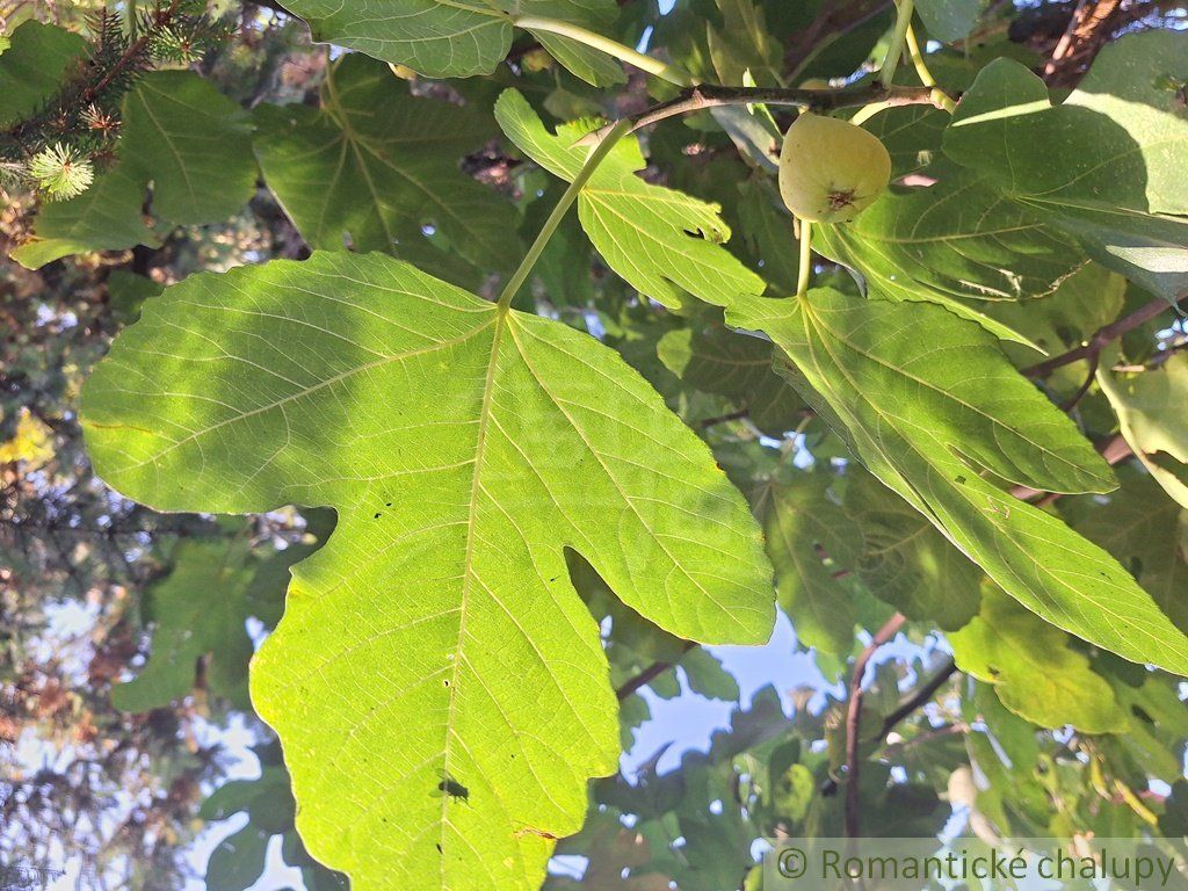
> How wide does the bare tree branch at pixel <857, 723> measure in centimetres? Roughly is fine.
1 centimeter.
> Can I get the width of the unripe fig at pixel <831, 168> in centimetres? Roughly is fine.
3 centimeters.
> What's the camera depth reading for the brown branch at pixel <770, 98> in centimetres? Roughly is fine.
41 centimeters.
